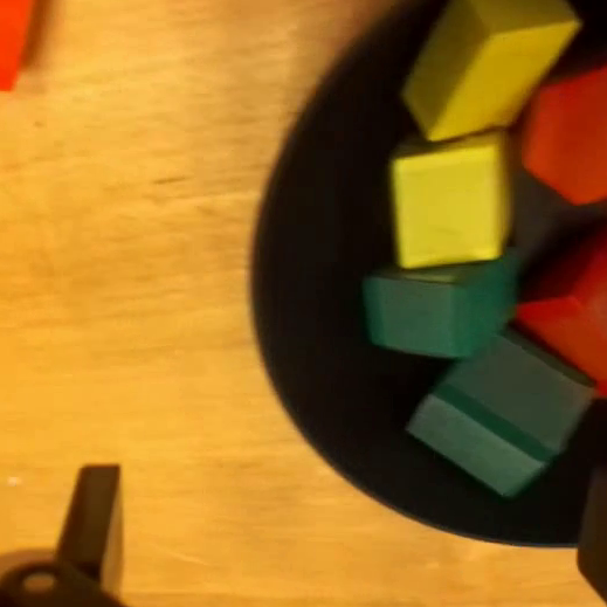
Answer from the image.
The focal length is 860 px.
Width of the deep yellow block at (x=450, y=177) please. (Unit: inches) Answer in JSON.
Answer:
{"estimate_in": 1.2}
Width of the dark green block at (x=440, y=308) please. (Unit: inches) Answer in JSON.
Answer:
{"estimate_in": 1.1}
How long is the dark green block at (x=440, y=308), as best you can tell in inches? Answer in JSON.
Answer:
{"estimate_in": 1.7}
